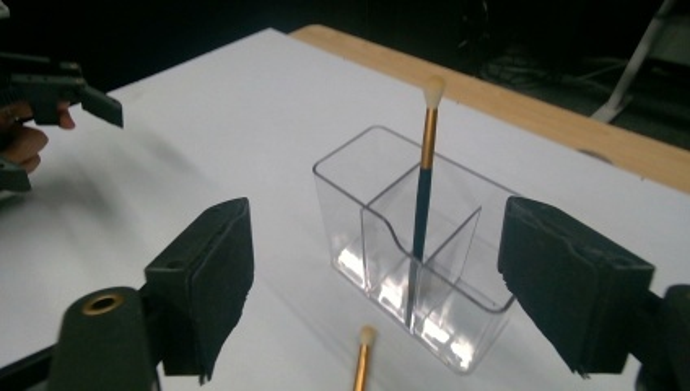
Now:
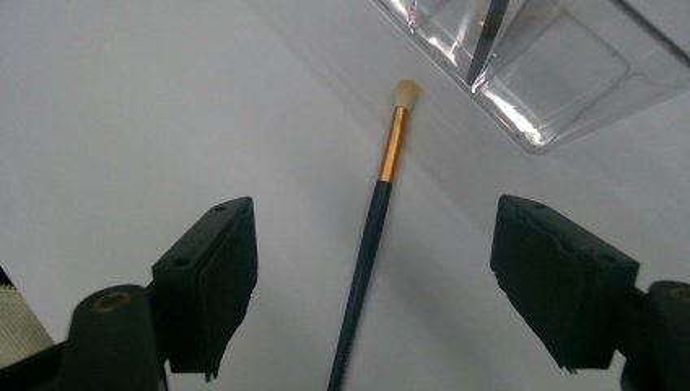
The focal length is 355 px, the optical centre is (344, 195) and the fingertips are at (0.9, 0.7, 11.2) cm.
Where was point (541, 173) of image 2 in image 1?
[468, 389]
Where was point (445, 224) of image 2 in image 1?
out of view
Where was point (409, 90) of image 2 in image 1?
[369, 332]
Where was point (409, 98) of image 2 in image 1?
[369, 338]
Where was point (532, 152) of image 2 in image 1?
[461, 373]
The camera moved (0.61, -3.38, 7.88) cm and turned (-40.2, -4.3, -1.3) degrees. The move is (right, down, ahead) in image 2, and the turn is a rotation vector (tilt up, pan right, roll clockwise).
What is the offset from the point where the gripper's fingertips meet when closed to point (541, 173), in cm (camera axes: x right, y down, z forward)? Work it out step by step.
In image 1: (468, 389)
Lens distortion: small
With the camera's turn undone = (468, 389) rotated by (40.2, 4.3, 1.3) degrees = (483, 127)
Disparity in x = 483 - 541 = -58 px
Pixels from centre = 483 - 344 = 139 px
Depth = (focal length · move right - pixels from centre · move ahead) / disparity = (355 · 0.61 - 139 · 7.88) / (-58) = (216.55 - 1095.32) / (-58) = -878.77 / (-58) = 15.2 cm
Right of the camera = (x - centre x) · depth / focal length = (541 - 344) · 15.2 / 355 = 8.4 cm
Down from the camera = (y - centre y) · depth / focal length = (173 - 195) · 15.2 / 355 = -0.9 cm
From the fingertips = (right, down, depth) - fingertips = (8.4, -0.9, 15.2) - (0.9, 0.7, 11.2) = (7.5, -1.6, 4.0) cm
Between the fingers? no
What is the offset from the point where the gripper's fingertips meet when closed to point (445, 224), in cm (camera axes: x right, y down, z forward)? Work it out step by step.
In image 1: out of view, so can't triangulate
Depth by eye ≈ 16.1 cm
Right of the camera = (x - centre x) · depth / focal length = (445 - 344) · 16.1 / 355 = 4.6 cm
Down from the camera = (y - centre y) · depth / focal length = (224 - 195) · 16.1 / 355 = 1.3 cm
From the fingertips = (right, down, depth) - fingertips = (4.6, 1.3, 16.1) - (0.9, 0.7, 11.2) = (3.7, 0.6, 4.9) cm
Between the fingers? no
